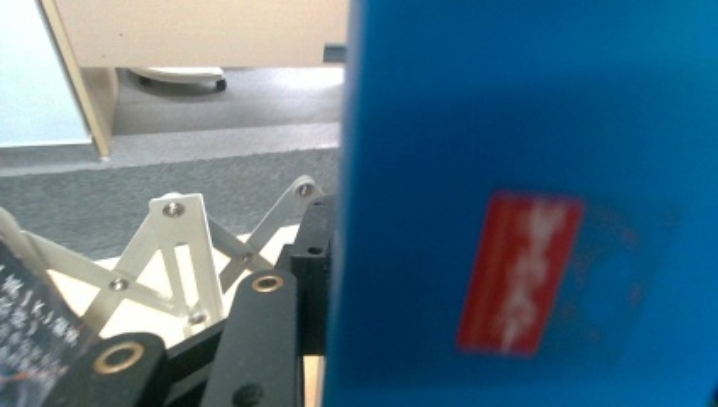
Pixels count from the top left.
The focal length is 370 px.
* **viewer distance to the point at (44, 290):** 0.161 metres
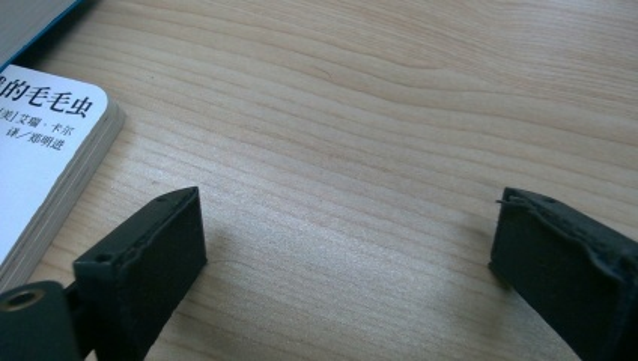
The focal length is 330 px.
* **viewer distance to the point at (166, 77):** 0.128 metres
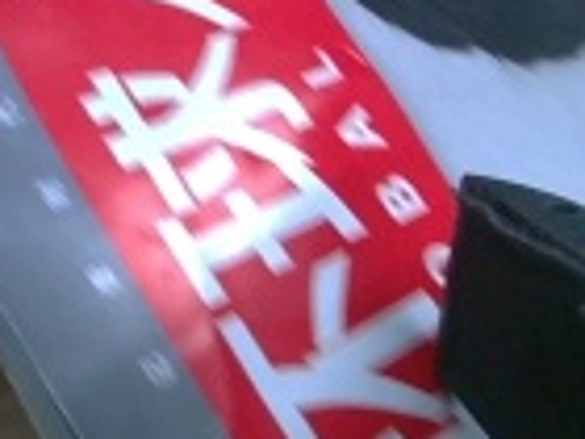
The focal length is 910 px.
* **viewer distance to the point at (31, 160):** 0.098 metres
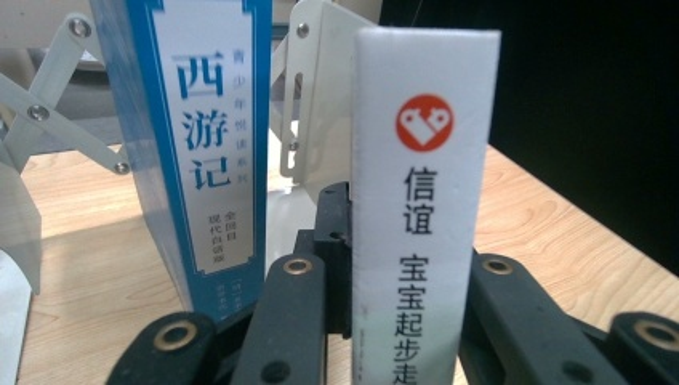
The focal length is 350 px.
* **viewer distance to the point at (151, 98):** 0.077 metres
